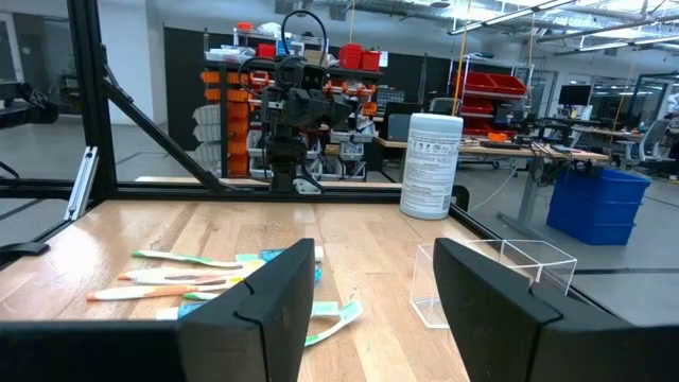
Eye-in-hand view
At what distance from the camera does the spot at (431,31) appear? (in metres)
4.974 metres
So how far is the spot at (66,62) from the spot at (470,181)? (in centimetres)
564.8 centimetres
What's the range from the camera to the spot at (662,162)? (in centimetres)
503.7 centimetres
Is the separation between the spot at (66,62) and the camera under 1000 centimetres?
Yes
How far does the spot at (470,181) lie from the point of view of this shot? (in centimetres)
433.6 centimetres
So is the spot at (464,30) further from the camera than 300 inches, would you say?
No
